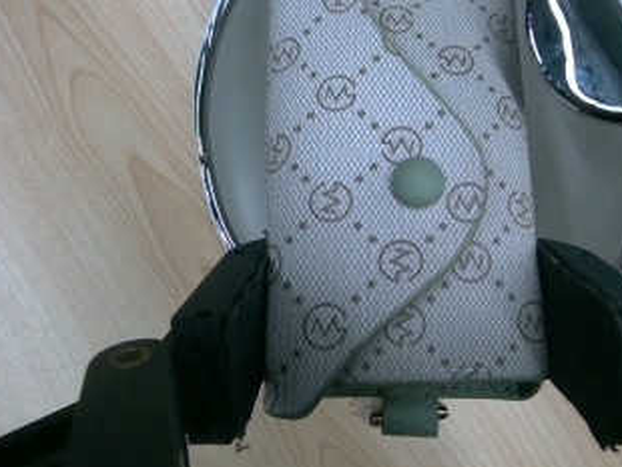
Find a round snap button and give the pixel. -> <418, 183>
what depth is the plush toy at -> I can't spot any plush toy.
